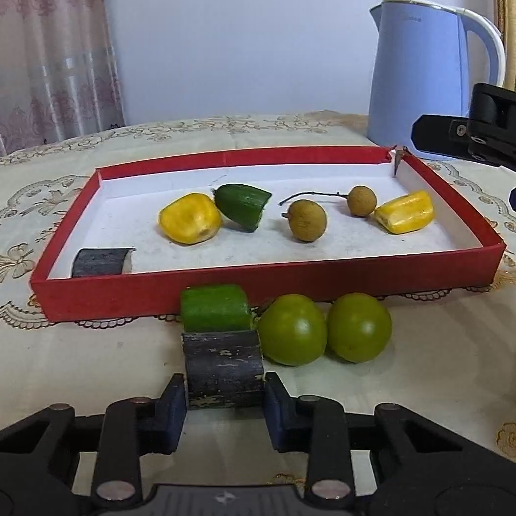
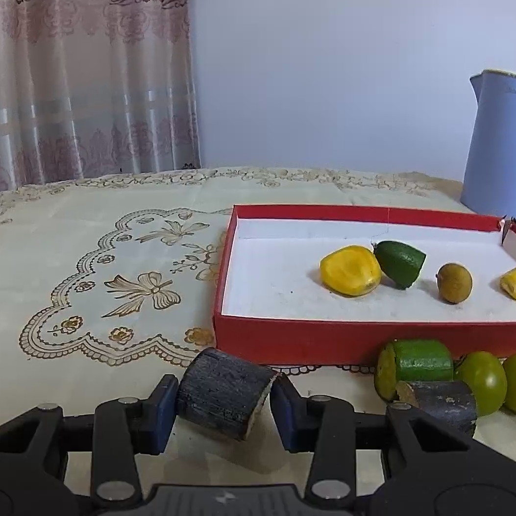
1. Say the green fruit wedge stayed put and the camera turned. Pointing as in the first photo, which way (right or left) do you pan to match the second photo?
left
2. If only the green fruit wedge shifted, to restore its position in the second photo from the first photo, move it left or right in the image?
right
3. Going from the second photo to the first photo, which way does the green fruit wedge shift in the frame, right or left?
left
